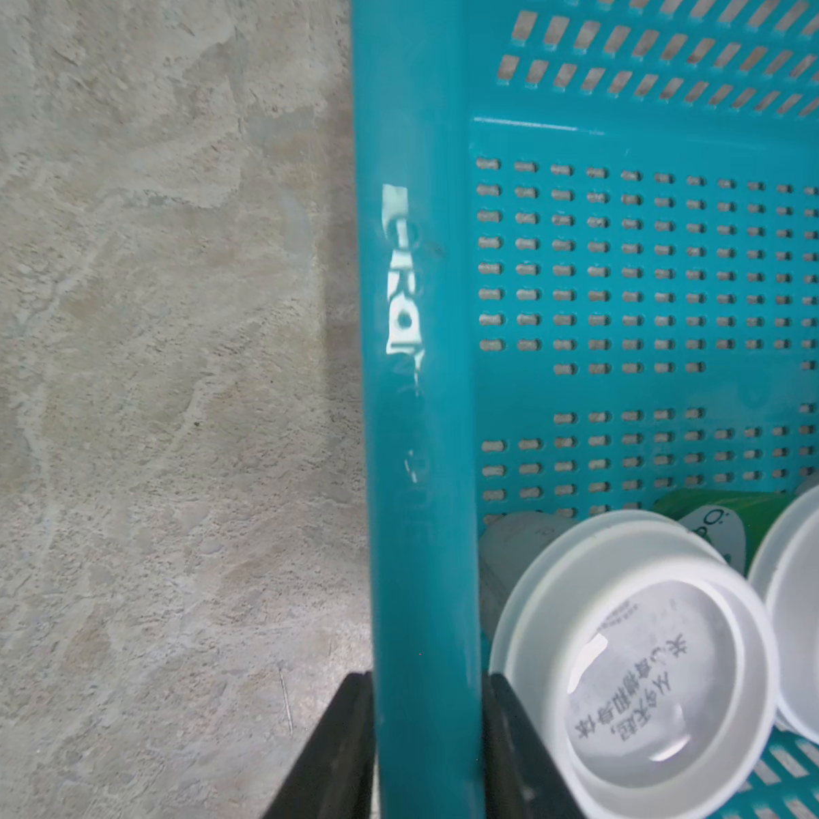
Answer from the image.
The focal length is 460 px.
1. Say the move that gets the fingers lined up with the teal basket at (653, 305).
97 millimeters to the right, then 42 millimeters up
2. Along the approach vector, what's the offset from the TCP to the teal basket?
137 millimeters
